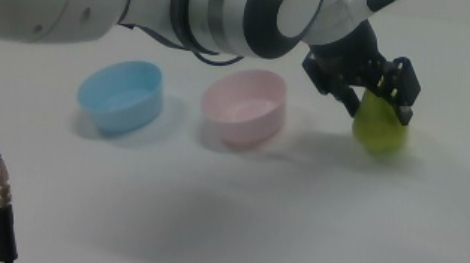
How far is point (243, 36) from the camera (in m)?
0.865
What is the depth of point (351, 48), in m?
1.011
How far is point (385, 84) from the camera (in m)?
1.075
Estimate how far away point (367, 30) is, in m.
1.024
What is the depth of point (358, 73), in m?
1.056
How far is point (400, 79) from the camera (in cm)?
103.3
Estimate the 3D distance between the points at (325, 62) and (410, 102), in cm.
11.5
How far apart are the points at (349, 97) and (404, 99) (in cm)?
10.1
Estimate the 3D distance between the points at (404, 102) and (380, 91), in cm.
3.1
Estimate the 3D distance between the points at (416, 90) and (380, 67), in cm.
5.5
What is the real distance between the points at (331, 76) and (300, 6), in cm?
25.7
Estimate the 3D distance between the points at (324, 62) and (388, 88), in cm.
9.1
